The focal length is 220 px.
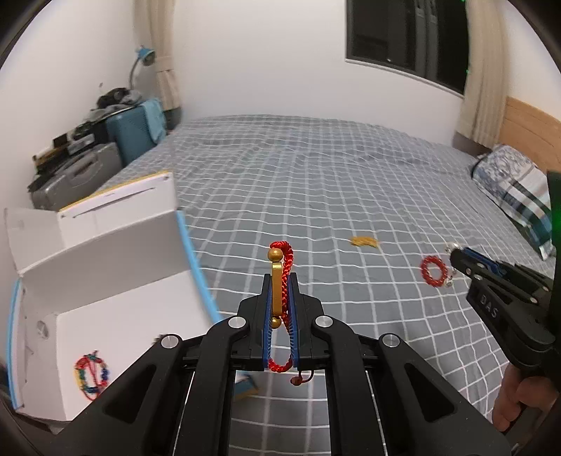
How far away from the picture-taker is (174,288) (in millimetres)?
309

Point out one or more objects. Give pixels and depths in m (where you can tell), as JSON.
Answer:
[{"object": "open white box", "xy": [105, 281], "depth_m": 0.256}, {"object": "red cord bracelet", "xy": [286, 260]}, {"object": "multicoloured bracelet", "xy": [92, 375]}]

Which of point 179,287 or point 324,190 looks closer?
point 179,287

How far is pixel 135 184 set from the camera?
42.3 centimetres

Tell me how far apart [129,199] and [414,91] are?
1.401 m

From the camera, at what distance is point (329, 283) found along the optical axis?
0.333 m

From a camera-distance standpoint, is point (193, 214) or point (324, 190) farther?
point (324, 190)

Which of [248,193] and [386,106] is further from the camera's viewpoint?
[386,106]

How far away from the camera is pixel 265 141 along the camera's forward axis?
891mm

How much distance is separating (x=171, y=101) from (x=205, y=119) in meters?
0.239

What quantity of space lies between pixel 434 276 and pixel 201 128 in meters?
1.158

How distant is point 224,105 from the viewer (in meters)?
1.067

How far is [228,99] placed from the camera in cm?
104.2

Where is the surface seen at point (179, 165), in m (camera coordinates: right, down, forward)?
(-0.373, -0.242, 0.722)

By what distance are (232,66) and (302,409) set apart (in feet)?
4.459

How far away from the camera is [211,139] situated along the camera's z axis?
90.6 cm

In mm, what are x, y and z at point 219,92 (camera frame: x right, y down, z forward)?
(-342, -791, 1016)

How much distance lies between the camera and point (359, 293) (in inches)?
12.47
